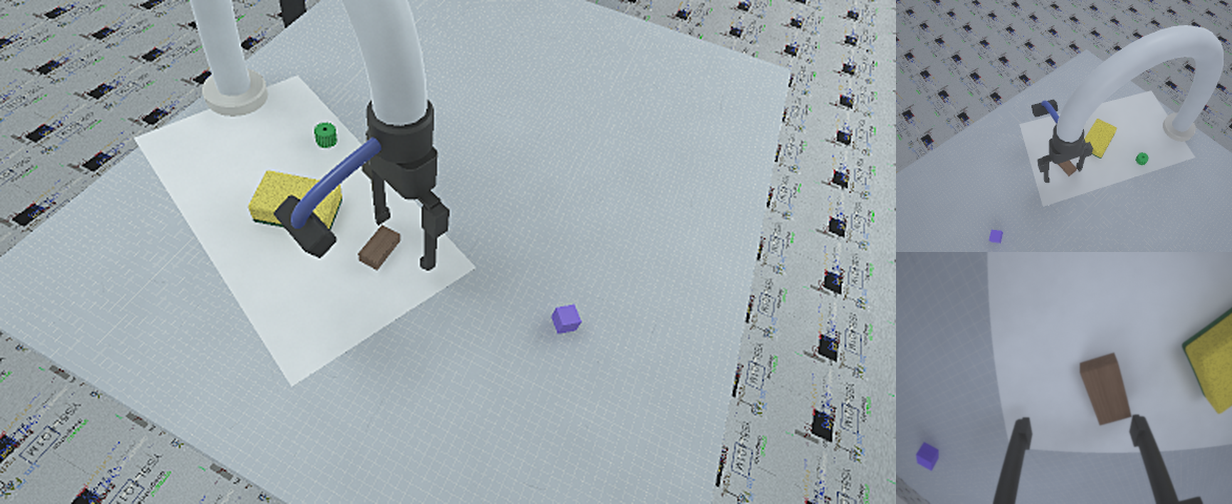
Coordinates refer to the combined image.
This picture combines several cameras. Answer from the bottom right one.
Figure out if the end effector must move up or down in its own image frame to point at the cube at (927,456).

down

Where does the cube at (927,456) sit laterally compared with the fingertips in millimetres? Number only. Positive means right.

-186

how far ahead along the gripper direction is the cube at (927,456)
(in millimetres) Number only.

11

